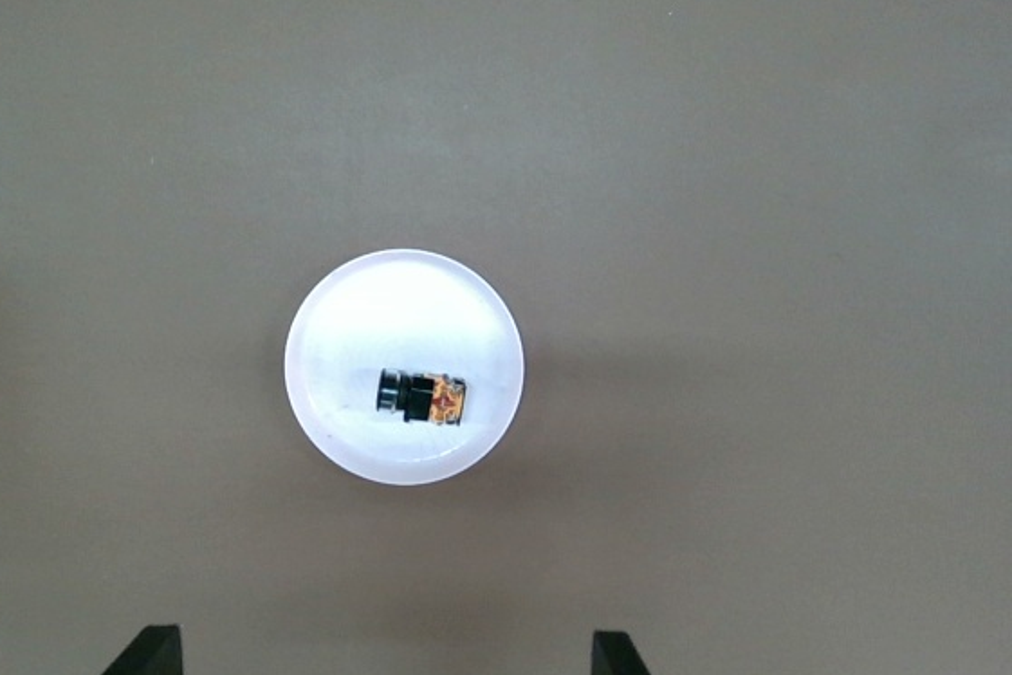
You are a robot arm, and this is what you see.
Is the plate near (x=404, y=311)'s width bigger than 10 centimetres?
yes
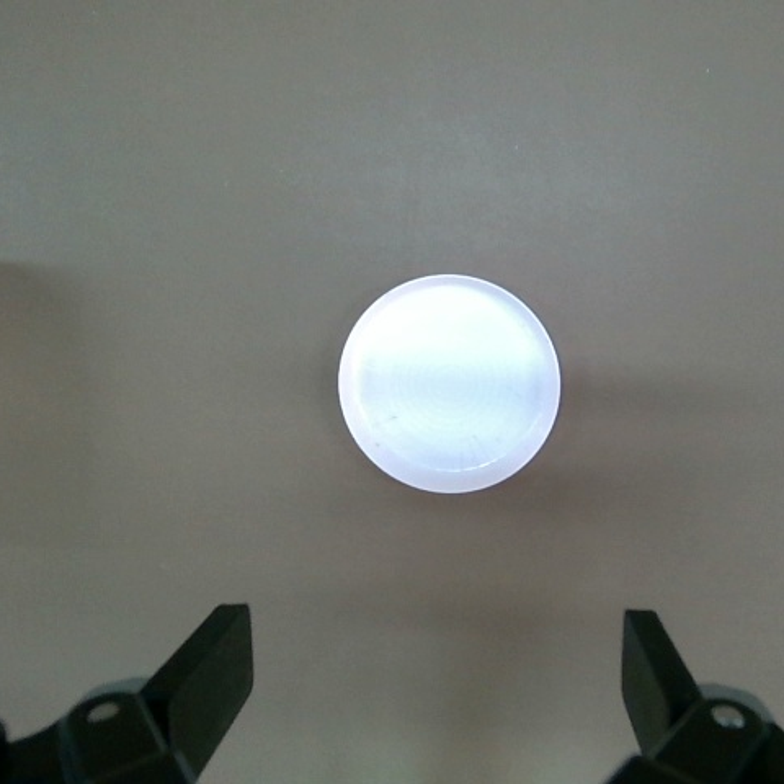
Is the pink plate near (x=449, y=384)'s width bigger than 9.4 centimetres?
yes
